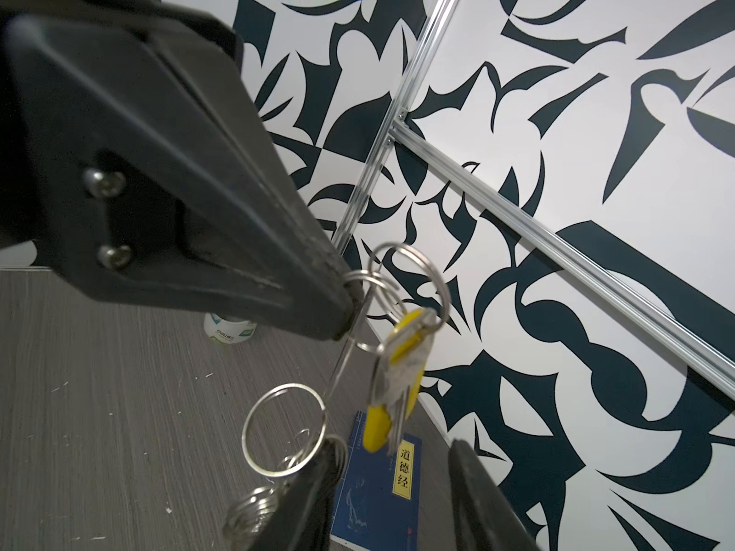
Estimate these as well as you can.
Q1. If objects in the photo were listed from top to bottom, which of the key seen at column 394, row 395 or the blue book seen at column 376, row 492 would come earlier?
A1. the key

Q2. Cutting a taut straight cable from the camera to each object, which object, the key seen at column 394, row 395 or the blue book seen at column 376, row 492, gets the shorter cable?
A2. the key

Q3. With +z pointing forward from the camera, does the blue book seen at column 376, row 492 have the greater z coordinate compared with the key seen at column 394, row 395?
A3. yes

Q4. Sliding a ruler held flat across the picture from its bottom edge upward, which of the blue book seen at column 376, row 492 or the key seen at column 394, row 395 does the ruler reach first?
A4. the blue book

